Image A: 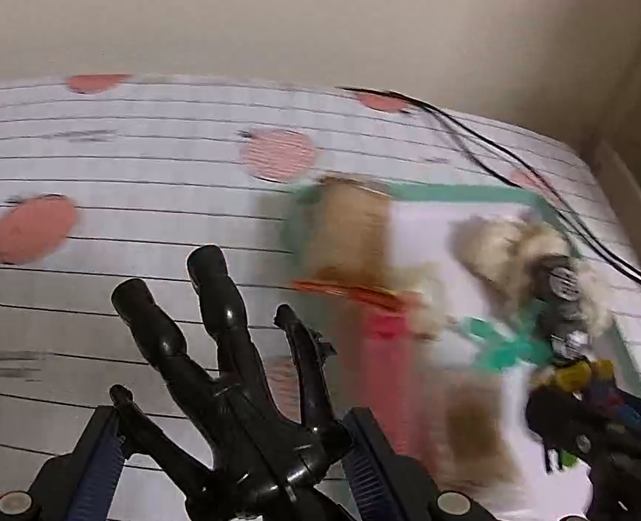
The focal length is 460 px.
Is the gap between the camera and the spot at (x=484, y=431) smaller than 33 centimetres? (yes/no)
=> yes
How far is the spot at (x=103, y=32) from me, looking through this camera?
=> approx. 39.4 centimetres
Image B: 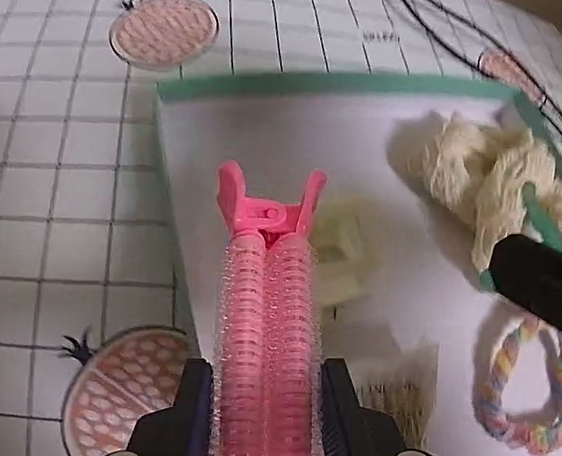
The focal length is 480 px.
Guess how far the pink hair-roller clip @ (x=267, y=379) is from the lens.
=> approx. 10.9 centimetres
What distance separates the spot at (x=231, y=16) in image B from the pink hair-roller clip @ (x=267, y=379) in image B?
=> approx. 24.6 centimetres
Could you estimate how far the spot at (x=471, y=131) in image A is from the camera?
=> approx. 43.6 centimetres
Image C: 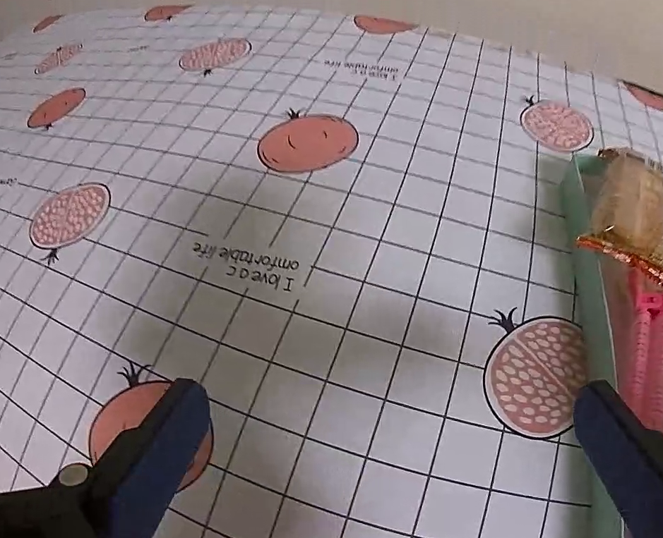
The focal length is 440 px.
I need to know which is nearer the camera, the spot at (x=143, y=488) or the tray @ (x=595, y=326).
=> the spot at (x=143, y=488)
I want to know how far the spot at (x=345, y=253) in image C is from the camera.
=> approx. 24.1 centimetres
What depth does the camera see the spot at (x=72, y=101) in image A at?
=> approx. 36.6 centimetres
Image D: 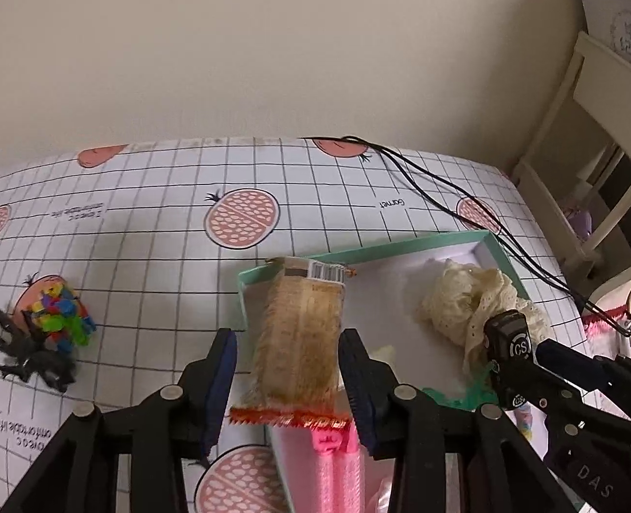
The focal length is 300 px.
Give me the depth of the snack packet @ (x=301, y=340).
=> approx. 13.8 centimetres
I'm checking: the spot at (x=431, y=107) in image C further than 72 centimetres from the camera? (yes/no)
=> no
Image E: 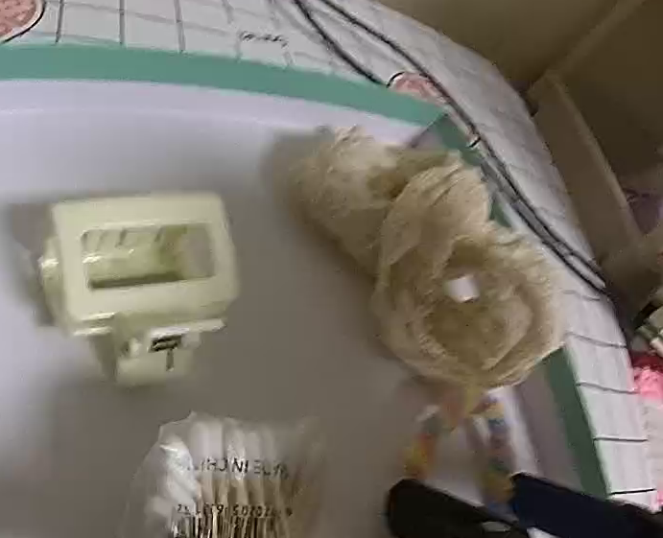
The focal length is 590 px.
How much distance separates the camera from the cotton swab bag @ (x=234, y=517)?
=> approx. 11.9 centimetres
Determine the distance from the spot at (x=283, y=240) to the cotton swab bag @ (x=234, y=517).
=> approx. 12.0 centimetres
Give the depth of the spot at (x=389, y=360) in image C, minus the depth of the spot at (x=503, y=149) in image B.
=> -3.1 centimetres
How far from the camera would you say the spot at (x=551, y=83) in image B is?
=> approx. 34.7 centimetres
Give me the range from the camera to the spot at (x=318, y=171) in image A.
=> approx. 35.7 centimetres
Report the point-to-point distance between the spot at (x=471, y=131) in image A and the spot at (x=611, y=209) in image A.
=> approx. 19.3 centimetres
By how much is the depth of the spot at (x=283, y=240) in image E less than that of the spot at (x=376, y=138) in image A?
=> 18.5 centimetres
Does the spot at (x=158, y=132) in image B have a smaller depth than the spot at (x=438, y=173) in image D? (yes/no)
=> yes
